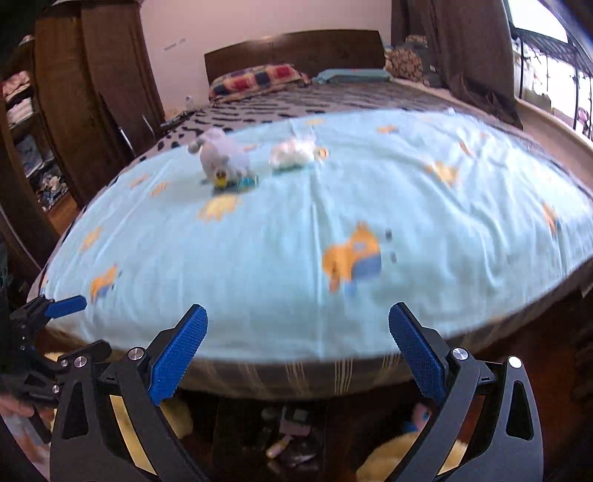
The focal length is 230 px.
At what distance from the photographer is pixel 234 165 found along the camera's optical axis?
27.2 cm

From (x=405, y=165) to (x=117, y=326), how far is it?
0.386 meters

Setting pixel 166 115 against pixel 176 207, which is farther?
pixel 166 115

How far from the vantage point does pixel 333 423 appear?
398 mm

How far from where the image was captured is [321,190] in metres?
0.245

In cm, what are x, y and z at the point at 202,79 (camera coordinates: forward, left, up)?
(143.3, 78.4, 138.9)

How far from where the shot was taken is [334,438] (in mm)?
373

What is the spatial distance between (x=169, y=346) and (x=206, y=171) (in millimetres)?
254

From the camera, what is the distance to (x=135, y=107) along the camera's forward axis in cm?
121.1

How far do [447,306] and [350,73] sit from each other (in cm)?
164.3

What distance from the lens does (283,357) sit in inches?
6.29

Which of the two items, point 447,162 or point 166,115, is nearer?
point 447,162

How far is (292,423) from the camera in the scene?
415mm

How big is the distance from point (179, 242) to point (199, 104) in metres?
1.944

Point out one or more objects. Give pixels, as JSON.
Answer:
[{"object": "dark bin", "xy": [237, 437]}, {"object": "wardrobe", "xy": [92, 92]}]

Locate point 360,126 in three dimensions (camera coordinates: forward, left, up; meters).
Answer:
(0.413, -0.133, 0.241)

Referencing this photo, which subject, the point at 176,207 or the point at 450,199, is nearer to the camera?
the point at 450,199

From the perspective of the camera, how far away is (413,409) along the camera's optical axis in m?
0.367
